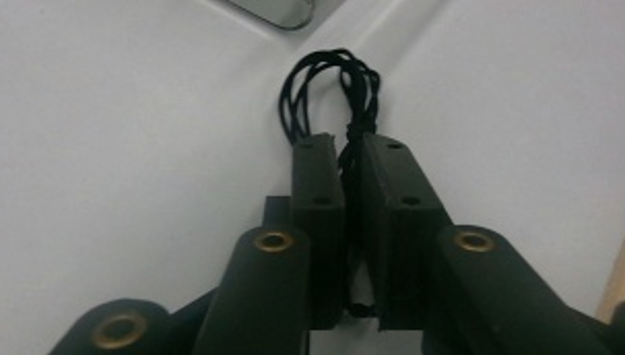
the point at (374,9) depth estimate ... 0.147 meters
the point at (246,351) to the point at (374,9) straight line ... 0.125 meters
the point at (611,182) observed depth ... 0.114 meters
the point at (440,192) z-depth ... 0.114 meters
